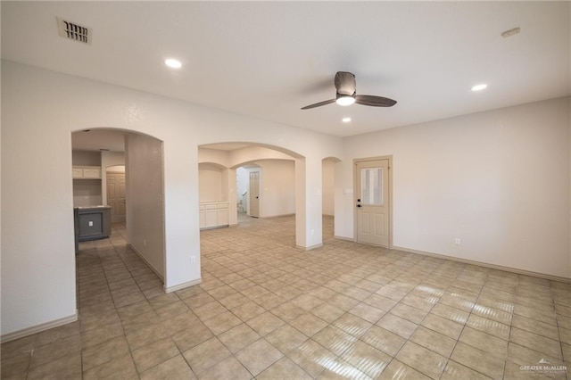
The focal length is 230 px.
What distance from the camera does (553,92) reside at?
3402 mm

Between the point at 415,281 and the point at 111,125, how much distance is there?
4979mm

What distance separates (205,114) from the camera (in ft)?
12.5

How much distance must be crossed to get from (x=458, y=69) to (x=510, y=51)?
44 cm

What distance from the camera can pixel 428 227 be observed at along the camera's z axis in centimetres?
506

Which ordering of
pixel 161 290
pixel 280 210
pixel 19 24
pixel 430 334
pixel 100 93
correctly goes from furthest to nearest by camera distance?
pixel 280 210 → pixel 161 290 → pixel 100 93 → pixel 430 334 → pixel 19 24

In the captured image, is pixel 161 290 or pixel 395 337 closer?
pixel 395 337

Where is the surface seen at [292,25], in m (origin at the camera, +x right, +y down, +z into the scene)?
(0.06, -1.36, 1.91)

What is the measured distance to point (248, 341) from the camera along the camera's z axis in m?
2.33

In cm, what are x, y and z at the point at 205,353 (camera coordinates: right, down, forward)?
(-75, 154, 217)

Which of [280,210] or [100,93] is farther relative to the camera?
[280,210]

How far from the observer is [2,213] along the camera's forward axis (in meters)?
2.34

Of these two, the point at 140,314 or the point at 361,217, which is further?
the point at 361,217

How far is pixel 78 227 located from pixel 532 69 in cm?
967

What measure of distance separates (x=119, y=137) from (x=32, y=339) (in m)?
5.13

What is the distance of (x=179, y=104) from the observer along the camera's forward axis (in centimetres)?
353

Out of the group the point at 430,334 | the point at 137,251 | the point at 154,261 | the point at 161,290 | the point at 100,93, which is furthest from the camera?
the point at 137,251

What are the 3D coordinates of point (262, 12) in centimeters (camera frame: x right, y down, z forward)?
(-17, -136, 177)

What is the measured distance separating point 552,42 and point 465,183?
2869mm

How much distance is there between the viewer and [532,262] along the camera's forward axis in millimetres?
3904

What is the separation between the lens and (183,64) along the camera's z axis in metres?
2.53

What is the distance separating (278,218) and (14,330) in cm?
882

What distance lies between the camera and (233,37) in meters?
2.05
